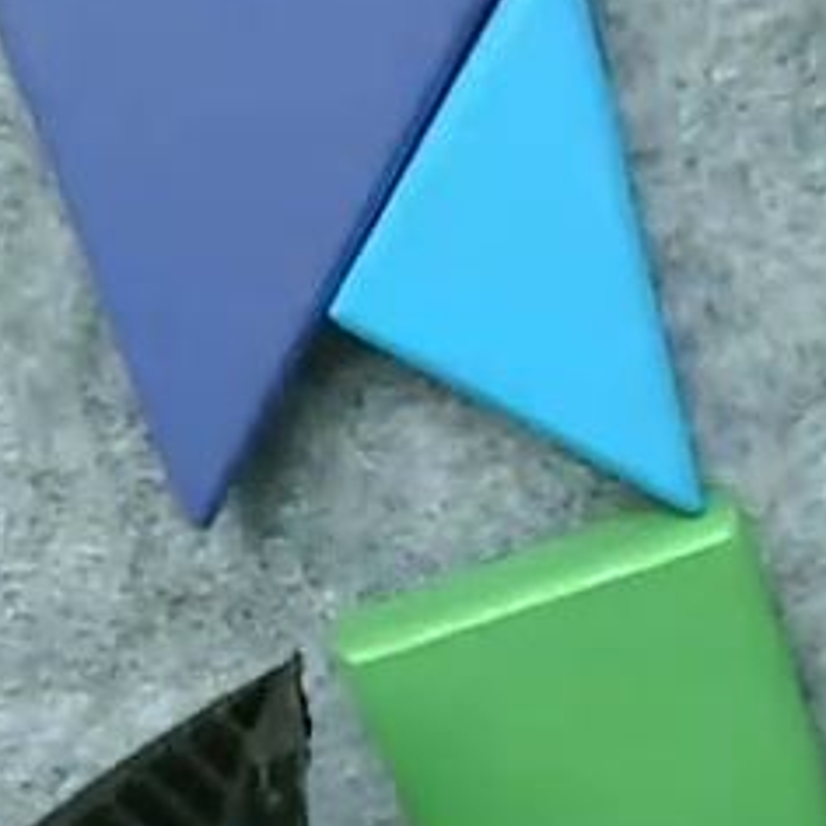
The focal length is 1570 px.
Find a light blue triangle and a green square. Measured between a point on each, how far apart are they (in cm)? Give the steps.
Light blue triangle: at (502, 271), depth: about 11.9 cm
Green square: at (586, 708), depth: about 13.2 cm
Difference across the image: about 3.6 cm
Depth difference = 13.2 - 11.9 = 1.3 cm
Total distance = sqrt(difference across the image^2 + depth difference^2) = sqrt(3.6^2 + 1.3^2) = 3.8 cm
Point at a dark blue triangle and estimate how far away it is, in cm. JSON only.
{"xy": [236, 50], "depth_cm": 11.4}
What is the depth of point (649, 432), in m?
0.12
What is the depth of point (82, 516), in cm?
13.8
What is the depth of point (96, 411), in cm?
13.4
